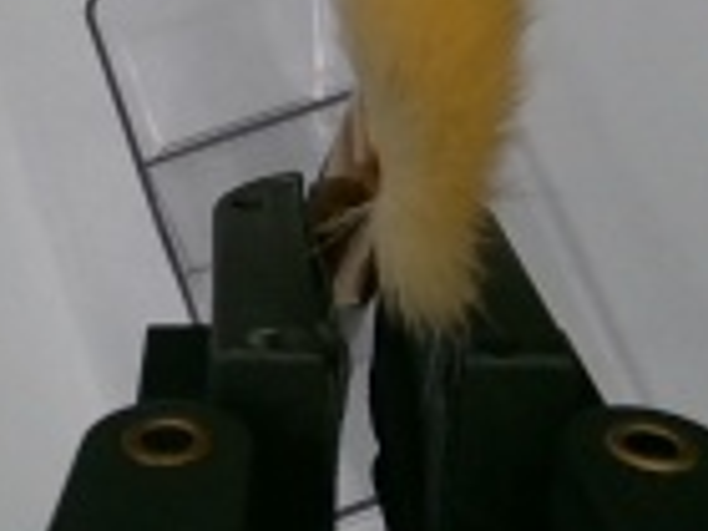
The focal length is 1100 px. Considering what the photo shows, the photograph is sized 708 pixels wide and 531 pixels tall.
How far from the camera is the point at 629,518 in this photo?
0.220 ft

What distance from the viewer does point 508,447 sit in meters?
0.079

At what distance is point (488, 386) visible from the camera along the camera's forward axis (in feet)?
0.255

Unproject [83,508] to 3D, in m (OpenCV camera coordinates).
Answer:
(-0.016, 0.015, 0.066)

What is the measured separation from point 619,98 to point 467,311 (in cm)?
28.9

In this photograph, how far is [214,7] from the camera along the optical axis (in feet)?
0.859

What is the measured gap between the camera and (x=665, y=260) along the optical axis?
0.344m

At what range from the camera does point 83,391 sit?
1.061ft

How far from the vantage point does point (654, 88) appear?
359 millimetres

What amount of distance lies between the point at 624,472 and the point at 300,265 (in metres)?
0.033

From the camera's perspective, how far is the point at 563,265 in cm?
34.2

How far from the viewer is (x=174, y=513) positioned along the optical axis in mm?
66

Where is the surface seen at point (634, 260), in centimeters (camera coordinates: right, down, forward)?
(8.3, -0.2, 34.3)

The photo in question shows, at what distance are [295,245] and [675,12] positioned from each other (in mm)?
301

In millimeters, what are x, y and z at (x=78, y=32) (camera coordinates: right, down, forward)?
(-92, -77, 353)
